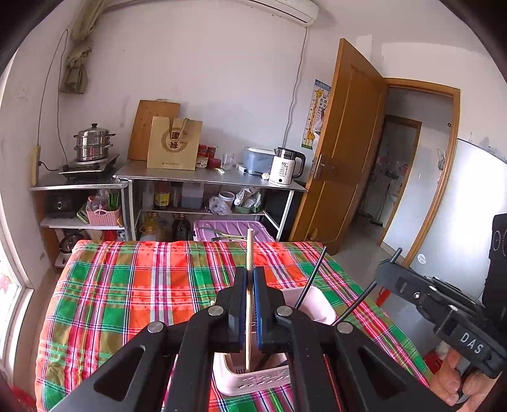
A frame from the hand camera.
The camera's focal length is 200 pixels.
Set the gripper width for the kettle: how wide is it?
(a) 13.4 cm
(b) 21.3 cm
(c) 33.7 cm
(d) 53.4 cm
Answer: (b) 21.3 cm
